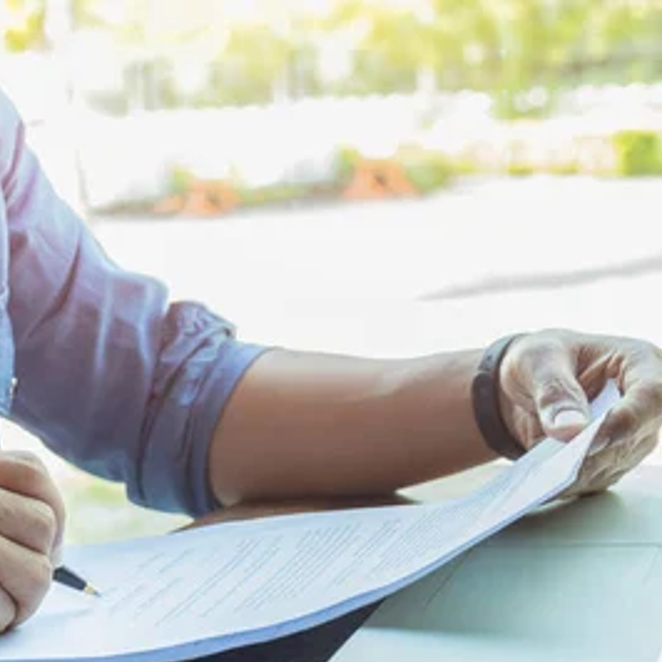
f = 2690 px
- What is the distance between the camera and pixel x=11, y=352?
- 4.5 feet
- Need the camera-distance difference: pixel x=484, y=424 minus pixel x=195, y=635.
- 0.9 feet
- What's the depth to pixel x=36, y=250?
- 4.6 feet
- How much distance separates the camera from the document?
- 3.6 feet
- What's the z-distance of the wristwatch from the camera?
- 4.2 feet
